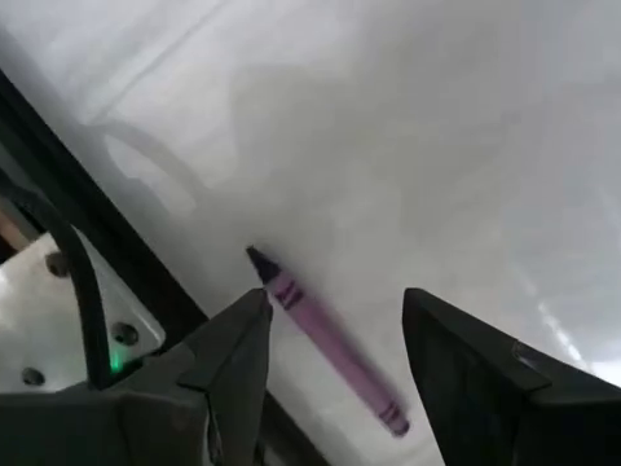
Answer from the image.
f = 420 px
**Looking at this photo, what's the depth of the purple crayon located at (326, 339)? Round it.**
14 centimetres.

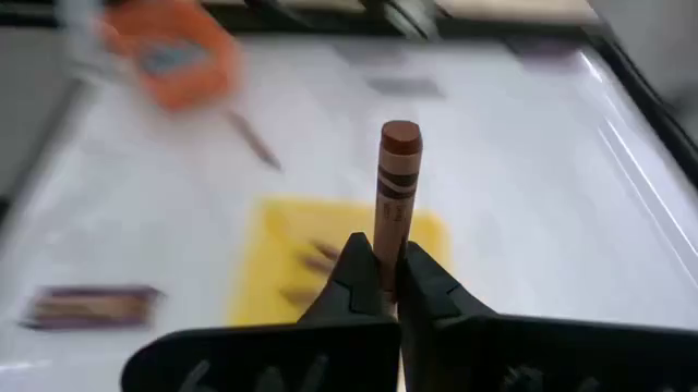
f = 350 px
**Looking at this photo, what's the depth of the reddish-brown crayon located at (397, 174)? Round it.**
8 centimetres.

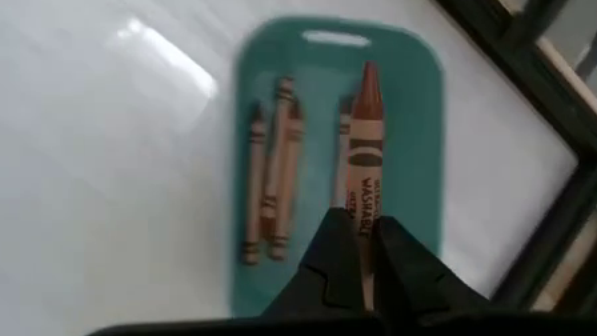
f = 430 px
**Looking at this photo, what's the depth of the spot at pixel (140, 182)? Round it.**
23 centimetres.

